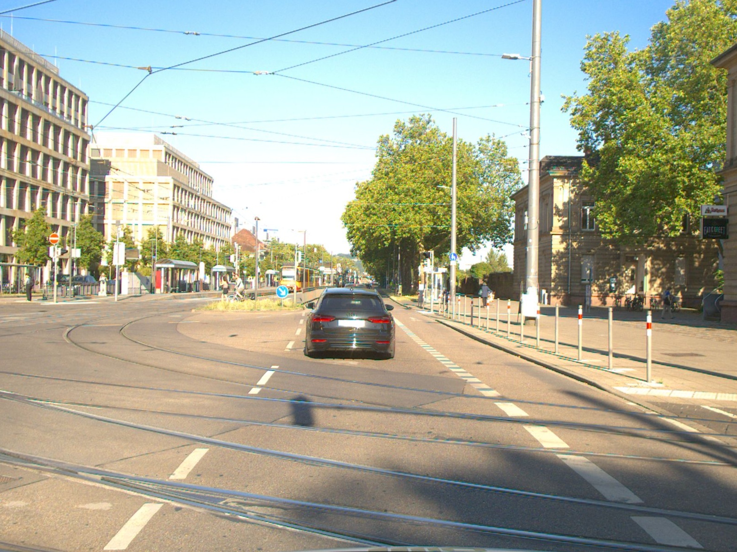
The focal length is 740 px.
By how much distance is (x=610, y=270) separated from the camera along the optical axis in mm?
56869

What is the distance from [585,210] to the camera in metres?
61.8

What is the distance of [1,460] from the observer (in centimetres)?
630

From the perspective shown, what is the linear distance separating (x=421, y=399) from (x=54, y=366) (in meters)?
6.74

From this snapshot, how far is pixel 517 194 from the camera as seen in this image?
6951cm

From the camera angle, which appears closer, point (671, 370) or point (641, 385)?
point (641, 385)

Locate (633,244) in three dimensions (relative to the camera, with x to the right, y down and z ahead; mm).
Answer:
(16688, -1892, 46359)

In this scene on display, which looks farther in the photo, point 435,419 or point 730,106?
point 730,106

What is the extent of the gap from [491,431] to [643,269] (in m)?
53.8

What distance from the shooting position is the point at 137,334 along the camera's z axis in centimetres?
2110

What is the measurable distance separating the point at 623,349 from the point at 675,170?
1267 inches

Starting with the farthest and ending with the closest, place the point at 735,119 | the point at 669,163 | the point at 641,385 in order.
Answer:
the point at 669,163 > the point at 735,119 > the point at 641,385

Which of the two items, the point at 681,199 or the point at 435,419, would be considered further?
the point at 681,199

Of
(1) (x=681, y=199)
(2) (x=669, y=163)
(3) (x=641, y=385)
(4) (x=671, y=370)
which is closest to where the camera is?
(3) (x=641, y=385)

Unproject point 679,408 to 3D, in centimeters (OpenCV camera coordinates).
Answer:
(390, 159, 923)

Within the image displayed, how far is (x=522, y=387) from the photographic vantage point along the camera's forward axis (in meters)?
11.1

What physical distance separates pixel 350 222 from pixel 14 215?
34870 millimetres

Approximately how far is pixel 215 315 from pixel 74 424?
25.1m

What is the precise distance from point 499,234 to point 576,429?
238 ft

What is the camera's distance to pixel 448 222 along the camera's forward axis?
7132cm

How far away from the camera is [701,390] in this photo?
1076cm

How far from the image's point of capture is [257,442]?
7207 millimetres

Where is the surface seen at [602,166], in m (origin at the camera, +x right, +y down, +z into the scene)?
(16.12, -7.20, 50.85)
